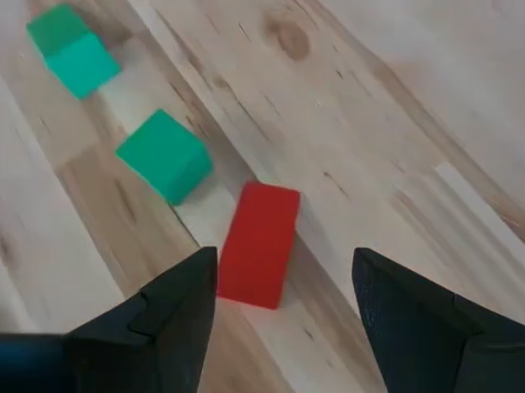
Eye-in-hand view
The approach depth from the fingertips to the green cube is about 65 mm.
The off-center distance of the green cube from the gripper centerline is 53 mm to the left.
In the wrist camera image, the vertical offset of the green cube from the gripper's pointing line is 20 mm up.
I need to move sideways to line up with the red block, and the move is 10 mm to the left.
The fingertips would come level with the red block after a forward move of 50 mm.
